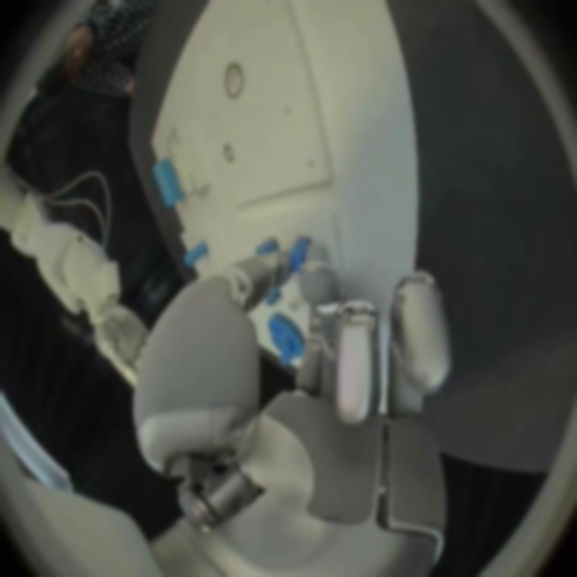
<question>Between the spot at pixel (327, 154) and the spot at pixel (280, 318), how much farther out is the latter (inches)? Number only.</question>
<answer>5.1</answer>
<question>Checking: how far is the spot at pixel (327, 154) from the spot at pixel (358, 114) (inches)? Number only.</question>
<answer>1.0</answer>
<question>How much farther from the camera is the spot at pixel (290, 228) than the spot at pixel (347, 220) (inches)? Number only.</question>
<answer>1.1</answer>
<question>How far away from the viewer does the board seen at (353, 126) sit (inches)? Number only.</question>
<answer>3.0</answer>
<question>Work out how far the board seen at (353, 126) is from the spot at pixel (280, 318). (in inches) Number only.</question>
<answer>7.2</answer>
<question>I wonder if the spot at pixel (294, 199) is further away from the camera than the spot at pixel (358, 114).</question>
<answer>yep</answer>
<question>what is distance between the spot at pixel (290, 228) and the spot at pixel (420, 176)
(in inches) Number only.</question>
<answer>3.7</answer>
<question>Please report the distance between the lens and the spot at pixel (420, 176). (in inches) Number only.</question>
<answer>2.7</answer>
